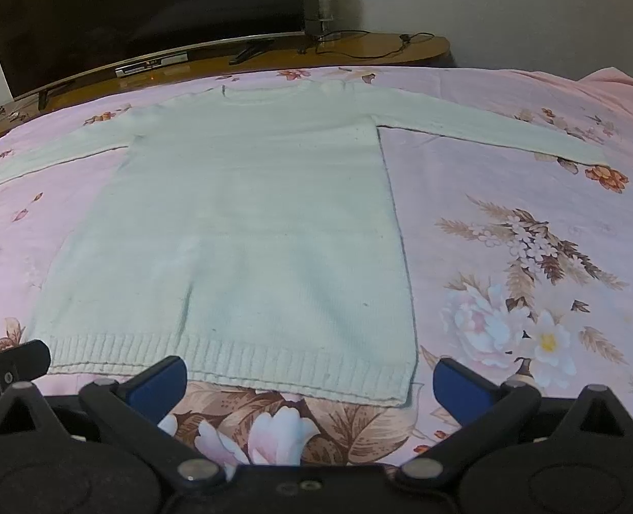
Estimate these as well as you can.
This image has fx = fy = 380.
1. Find a TV stand. Give the pixel, then the depth in inches. Answer "skip" if you can't see it.
(373, 50), 41.6 inches
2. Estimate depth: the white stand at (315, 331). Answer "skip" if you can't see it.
skip
3. From the camera's point of view, is the spot at pixel (159, 132) or the spot at pixel (309, 53) farther away?
the spot at pixel (309, 53)
